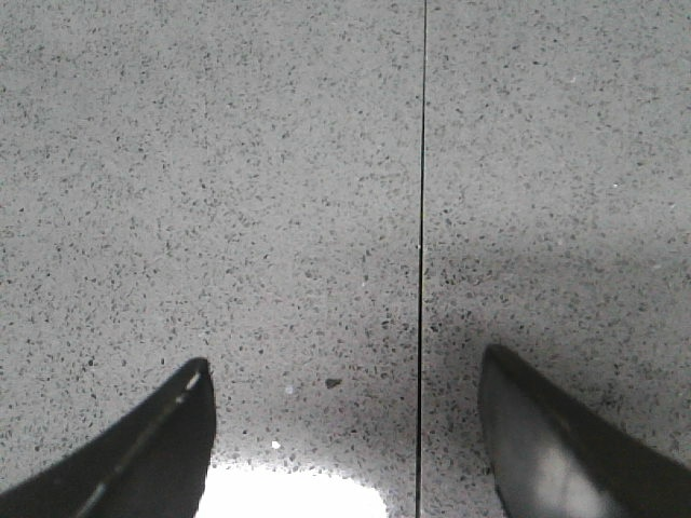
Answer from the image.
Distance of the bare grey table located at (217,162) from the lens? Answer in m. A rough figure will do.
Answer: ~0.30 m
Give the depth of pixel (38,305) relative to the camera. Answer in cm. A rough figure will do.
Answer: ~28 cm
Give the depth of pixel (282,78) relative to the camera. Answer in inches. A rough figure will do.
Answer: ~12 in
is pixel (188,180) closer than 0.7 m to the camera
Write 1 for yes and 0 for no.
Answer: 1
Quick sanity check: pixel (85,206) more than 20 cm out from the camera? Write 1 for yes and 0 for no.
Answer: 1
